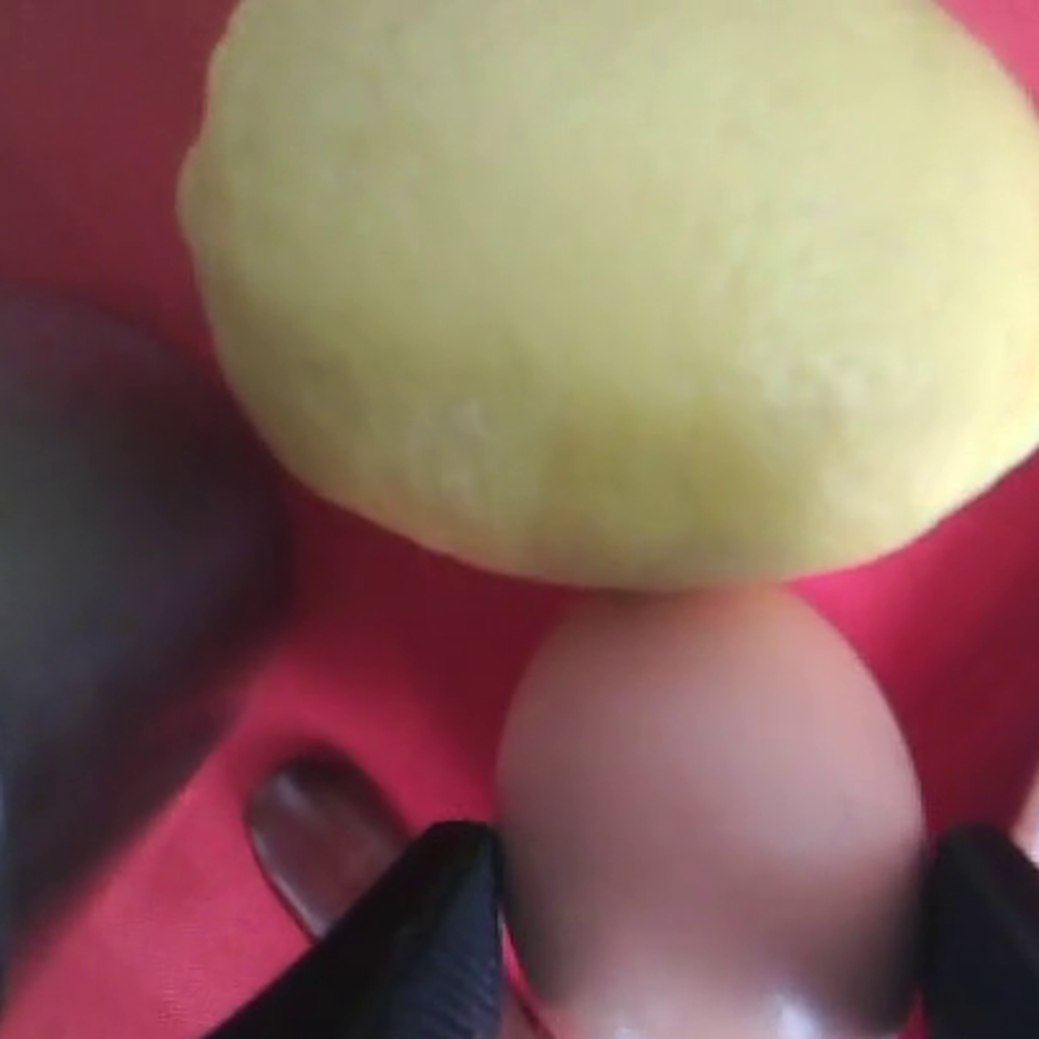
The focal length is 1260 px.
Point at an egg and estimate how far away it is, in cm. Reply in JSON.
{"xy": [709, 809], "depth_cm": 10.5}
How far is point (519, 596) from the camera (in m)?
0.137
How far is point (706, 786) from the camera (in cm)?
10.6
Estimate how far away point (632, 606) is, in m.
0.116
